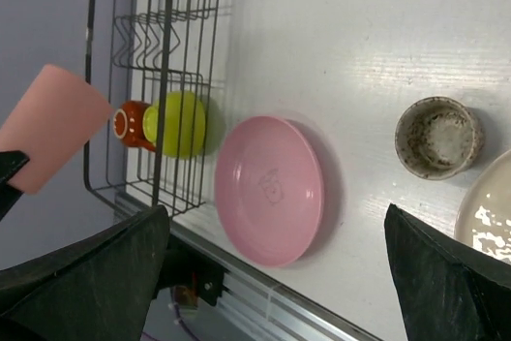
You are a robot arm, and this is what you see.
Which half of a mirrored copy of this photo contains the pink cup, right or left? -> right
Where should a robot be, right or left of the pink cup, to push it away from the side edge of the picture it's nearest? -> left
